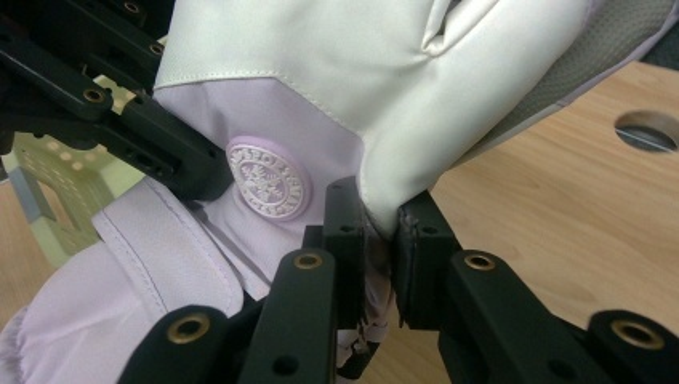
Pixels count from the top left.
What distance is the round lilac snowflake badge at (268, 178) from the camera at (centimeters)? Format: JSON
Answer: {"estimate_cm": 9.6}
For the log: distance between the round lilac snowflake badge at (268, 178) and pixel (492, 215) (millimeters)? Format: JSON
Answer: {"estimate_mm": 225}
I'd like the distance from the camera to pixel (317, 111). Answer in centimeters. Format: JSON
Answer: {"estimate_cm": 8.7}
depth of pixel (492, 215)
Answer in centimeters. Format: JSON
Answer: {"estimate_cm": 27.1}
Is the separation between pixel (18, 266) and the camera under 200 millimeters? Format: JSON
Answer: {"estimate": false}
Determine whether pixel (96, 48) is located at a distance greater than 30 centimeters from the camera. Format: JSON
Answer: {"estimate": false}
